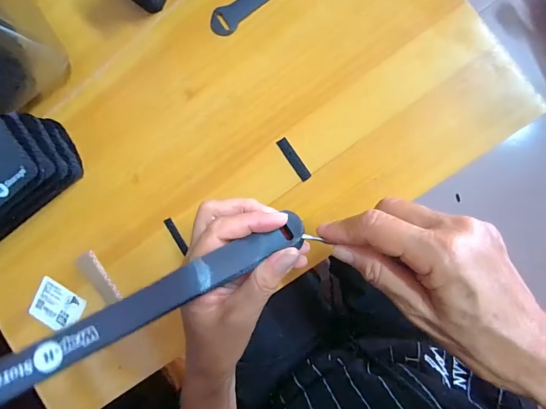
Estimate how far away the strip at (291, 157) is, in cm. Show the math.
Edges: (280, 139), (308, 180)
Actual span ≈ 4.8 cm
Apparent span = √((308 − 280)² + (180 − 139)²) = 50 px
Focal length ≈ 340 px
Distance from the camera = focal length × actual span / apparent span = 340 × 4.8 / 50 = 32.6 cm
